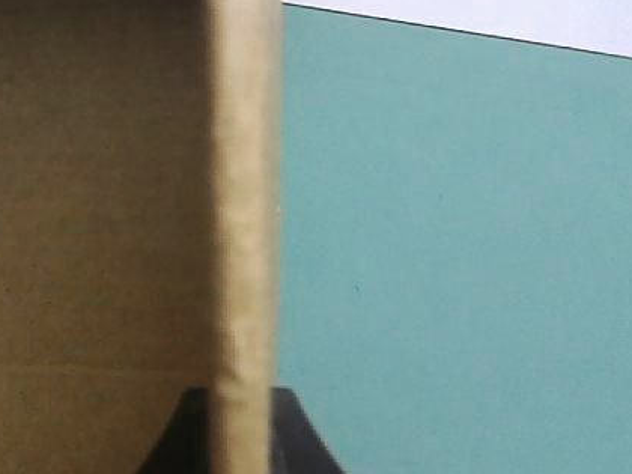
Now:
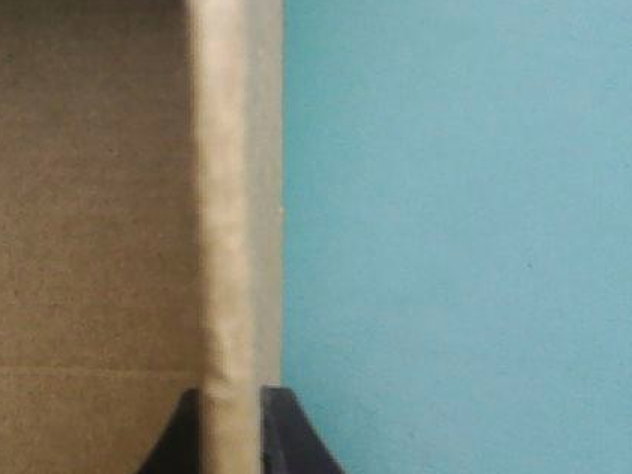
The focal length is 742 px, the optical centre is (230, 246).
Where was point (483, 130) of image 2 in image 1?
[314, 167]
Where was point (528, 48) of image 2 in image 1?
[352, 94]
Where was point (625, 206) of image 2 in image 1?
[436, 237]
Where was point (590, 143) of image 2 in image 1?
[406, 180]
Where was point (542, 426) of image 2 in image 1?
[367, 441]
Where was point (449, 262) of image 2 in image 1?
[284, 291]
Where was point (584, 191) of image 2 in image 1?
[402, 224]
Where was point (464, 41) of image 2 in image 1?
[296, 86]
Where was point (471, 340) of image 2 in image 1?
[305, 364]
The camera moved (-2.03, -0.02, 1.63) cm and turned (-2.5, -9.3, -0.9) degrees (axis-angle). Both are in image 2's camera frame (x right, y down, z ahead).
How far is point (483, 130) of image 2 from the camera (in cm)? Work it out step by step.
Same point in image 1: (314, 167)
Lens distortion: small
With the camera's turn undone = (314, 167) rotated by (2.5, 9.3, 0.9) degrees = (442, 133)
Parallax in x = 442 - 483 = -41 px
Pixels from centre = 442 - 230 = 212 px
Depth = (focal length * move right - pixels from centre * move ahead) / parallax = (742 * (-2.03) - 212 * 1.63) / (-41) = (-1506.26 - 345.56) / (-41) = -1851.82 / (-41) = 45.2 cm
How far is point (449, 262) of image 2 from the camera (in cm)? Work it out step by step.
Same point in image 1: (284, 291)
Lens distortion: small
With the camera's turn undone = (284, 291) rotated by (2.5, 9.3, 0.9) degrees = (407, 261)
Parallax in x = 407 - 449 = -42 px
Pixels from centre = 407 - 230 = 177 px
Depth = (focal length * move right - pixels from centre * move ahead) / parallax = (742 * (-2.03) - 177 * 1.63) / (-42) = (-1506.26 - 288.51) / (-42) = -1794.77 / (-42) = 42.7 cm
